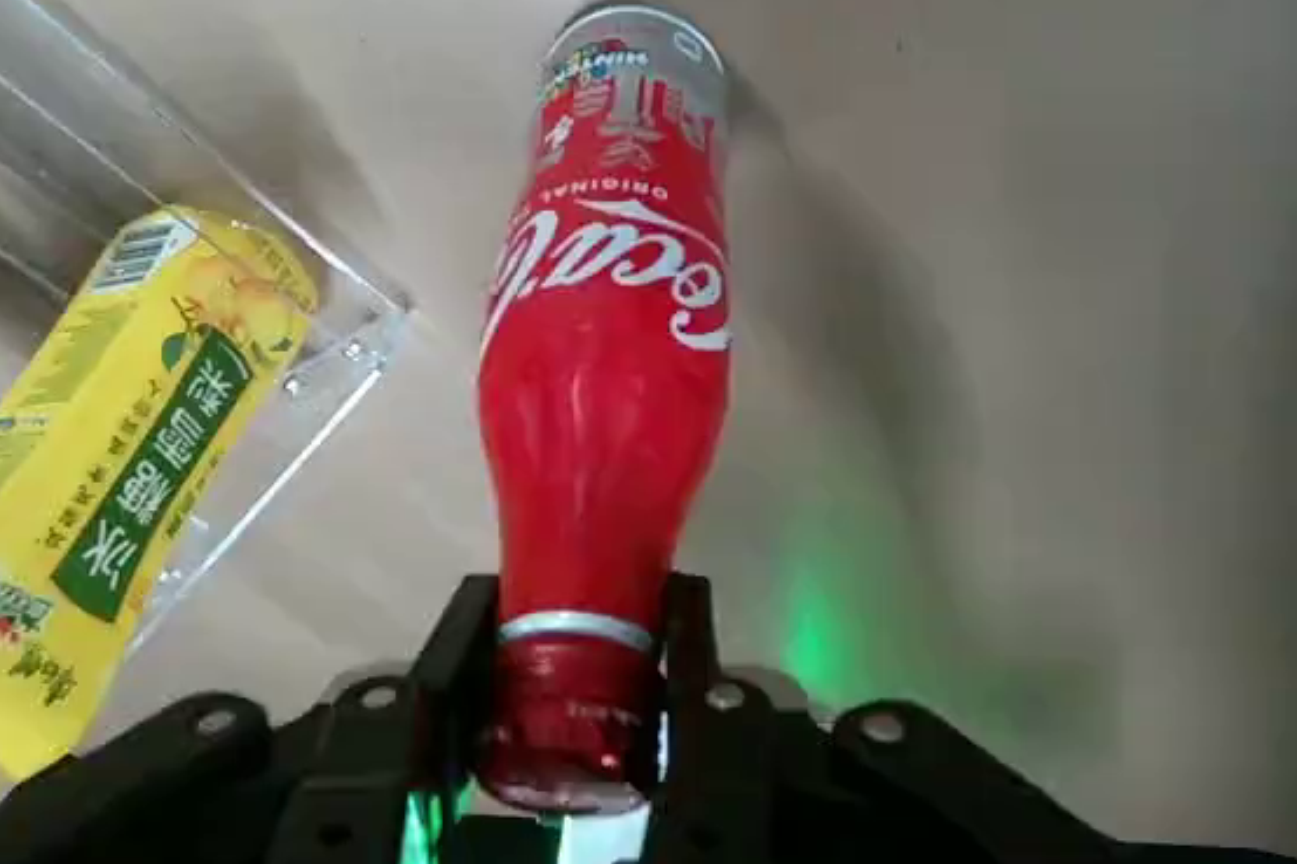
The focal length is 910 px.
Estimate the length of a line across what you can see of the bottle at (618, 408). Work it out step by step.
Real span ≈ 4.4 cm
Edges: (479, 400), (724, 415)
Apparent span = √((724 − 479)² + (415 − 400)²) = 245 px
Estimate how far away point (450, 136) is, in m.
0.28
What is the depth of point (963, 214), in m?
0.27
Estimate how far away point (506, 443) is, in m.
0.15
